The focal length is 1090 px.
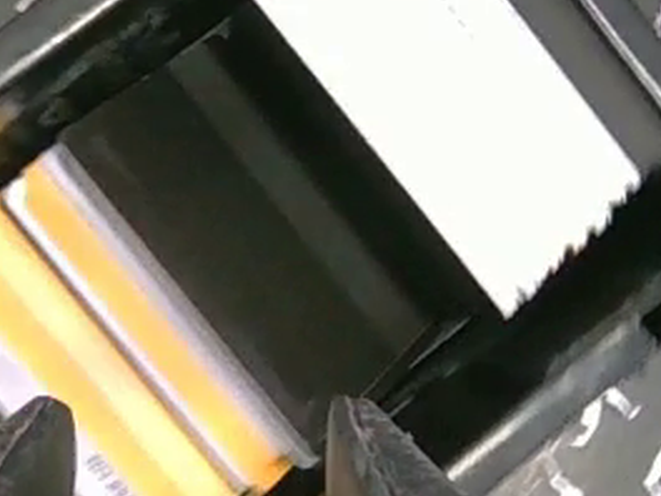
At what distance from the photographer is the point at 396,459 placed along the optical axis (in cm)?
11.6

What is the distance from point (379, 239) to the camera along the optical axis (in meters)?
0.255

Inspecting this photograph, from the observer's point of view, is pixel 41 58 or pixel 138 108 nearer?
pixel 41 58

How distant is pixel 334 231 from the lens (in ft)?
0.834

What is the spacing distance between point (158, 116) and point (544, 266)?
0.091 metres

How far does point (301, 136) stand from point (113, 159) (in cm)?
4.3

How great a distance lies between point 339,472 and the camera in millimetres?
133

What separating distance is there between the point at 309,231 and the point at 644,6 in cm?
11.4

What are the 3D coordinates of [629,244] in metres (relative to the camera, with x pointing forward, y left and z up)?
(0.226, -0.060, 0.001)

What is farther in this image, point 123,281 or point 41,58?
point 123,281

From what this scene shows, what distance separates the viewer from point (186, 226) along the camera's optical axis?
245mm

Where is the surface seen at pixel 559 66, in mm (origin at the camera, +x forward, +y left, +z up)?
(225, -46, 37)

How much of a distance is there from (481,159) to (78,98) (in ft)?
0.272

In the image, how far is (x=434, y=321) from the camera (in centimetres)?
26.0

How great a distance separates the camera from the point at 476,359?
23.3 cm

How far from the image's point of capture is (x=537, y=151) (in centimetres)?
22.4

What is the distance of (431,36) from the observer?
0.729ft

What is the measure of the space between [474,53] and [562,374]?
67mm

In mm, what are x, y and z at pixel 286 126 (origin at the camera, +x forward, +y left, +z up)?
(251, 11, 28)
